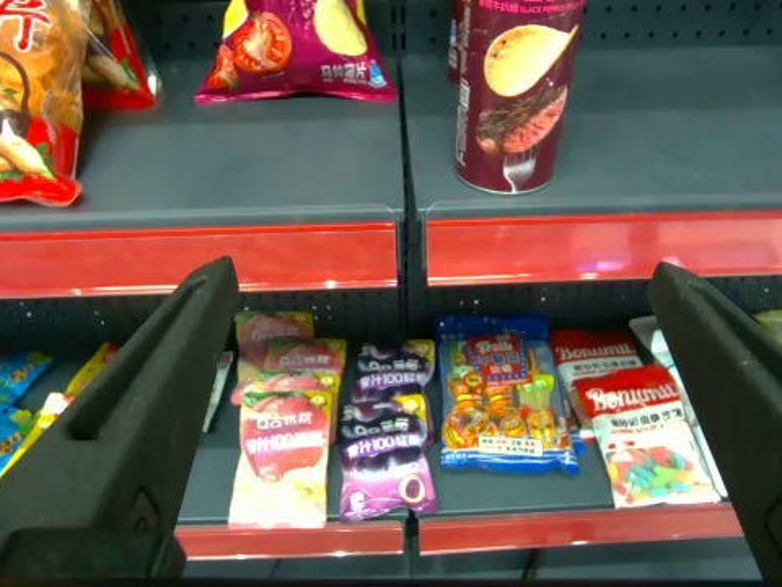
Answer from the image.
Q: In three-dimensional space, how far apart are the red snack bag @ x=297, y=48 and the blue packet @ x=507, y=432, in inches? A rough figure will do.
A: Around 18 in, point to point.
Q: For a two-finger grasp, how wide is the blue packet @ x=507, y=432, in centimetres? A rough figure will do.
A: It's about 15 cm across.
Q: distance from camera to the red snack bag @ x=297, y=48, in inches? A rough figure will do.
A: 17 in.
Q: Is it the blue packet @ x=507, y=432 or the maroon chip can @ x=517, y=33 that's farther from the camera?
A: the blue packet
